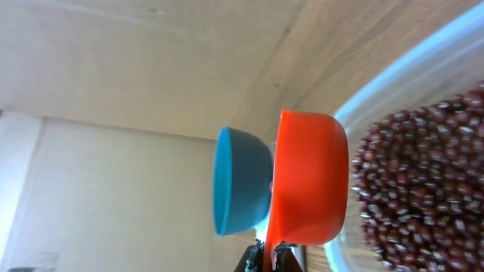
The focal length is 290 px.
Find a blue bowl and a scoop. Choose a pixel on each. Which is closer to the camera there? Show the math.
Blue bowl: at (242, 158), depth ≈ 37.1 cm
Scoop: at (310, 180), depth ≈ 10.6 cm
Depths: 10.6 < 37.1
Closer to the camera: scoop
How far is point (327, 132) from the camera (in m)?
0.113
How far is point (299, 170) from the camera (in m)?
0.106
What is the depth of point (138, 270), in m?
1.095
